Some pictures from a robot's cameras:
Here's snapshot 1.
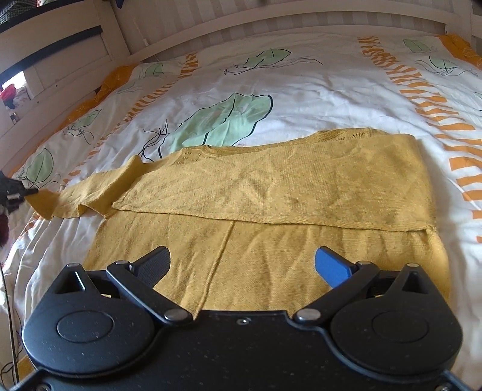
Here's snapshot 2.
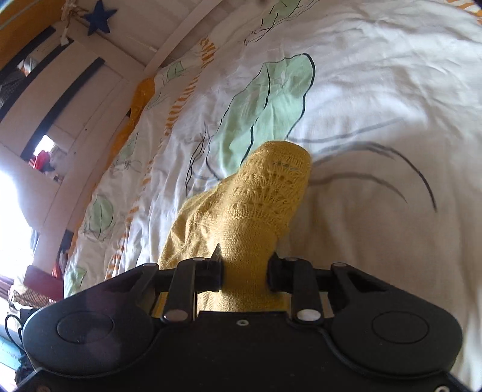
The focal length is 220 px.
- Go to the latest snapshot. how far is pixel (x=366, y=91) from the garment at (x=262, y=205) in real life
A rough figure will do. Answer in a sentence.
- The actual distance between the garment at (x=262, y=205) and pixel (x=366, y=91) is close to 166 millimetres.
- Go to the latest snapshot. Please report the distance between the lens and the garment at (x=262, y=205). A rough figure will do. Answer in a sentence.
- From where the picture was taken, the garment at (x=262, y=205) is about 129 millimetres away.
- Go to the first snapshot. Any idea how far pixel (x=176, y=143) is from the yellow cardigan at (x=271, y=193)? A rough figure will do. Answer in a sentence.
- The actual distance between pixel (x=176, y=143) and the yellow cardigan at (x=271, y=193) is close to 270 millimetres.
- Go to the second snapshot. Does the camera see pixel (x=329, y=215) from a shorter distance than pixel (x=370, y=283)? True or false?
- False.
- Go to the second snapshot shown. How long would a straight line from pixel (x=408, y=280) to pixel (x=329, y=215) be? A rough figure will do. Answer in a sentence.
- The straight-line distance between pixel (x=408, y=280) and pixel (x=329, y=215) is 81 millimetres.
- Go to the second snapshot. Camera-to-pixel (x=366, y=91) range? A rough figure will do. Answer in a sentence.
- The camera is separated from pixel (x=366, y=91) by 182 millimetres.
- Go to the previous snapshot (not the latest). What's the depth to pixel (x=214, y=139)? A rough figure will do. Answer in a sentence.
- From the lens, pixel (x=214, y=139) is about 385 millimetres away.
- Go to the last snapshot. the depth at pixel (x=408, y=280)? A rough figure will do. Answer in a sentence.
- In camera coordinates, pixel (x=408, y=280) has a depth of 99 millimetres.
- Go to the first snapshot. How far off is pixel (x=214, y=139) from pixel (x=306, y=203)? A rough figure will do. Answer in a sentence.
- The distance of pixel (x=306, y=203) from pixel (x=214, y=139) is about 238 millimetres.
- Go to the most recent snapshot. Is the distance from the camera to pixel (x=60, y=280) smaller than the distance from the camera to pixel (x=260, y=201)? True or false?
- False.
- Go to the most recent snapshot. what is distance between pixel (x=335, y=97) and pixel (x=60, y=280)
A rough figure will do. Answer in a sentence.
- The direct distance between pixel (x=335, y=97) and pixel (x=60, y=280) works out to 1130 millimetres.
